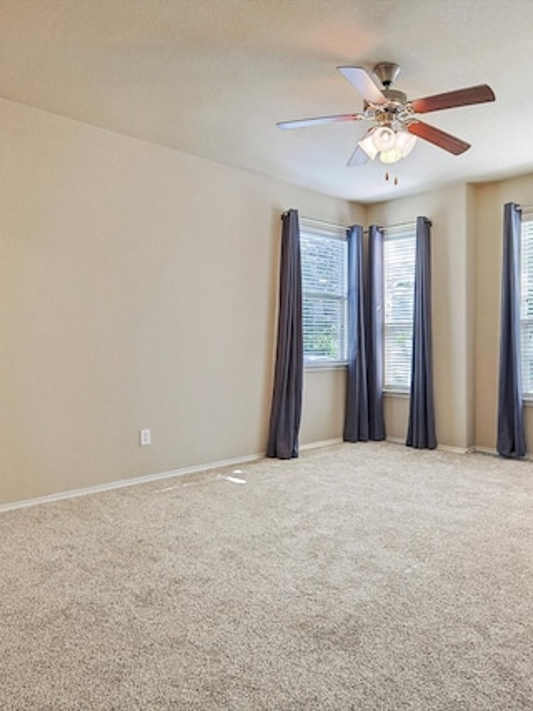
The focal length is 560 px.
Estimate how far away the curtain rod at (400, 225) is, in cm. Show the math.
Edge pixels: (384, 228), (416, 223)
Physical size ≈ 33.6 cm
Size in pixels = sqrt((416 - 384)^2 + (228 - 223)^2) = 32 px
Depth = focal length * physical size / size in pixels = 560 * 33.6 / 32 = 588.0 cm
